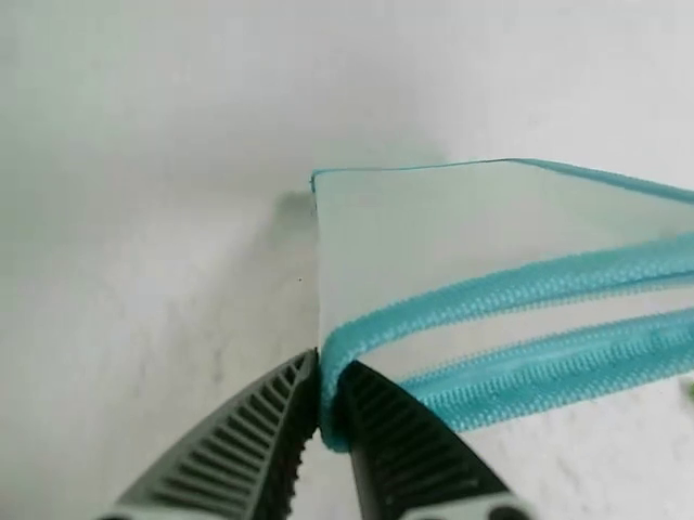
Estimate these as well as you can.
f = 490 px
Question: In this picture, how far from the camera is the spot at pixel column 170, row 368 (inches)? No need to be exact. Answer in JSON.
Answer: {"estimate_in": 12}

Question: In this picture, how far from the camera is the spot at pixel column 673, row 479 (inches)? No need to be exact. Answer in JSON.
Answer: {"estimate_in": 13}

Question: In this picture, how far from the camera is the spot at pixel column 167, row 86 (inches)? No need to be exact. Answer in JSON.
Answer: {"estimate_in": 13}

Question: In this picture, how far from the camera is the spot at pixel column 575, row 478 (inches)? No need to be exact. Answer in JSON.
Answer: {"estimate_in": 13}

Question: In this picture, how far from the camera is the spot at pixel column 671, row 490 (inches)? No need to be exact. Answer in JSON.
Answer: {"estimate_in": 13}

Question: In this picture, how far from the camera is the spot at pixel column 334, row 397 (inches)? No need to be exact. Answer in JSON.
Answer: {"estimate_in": 5}

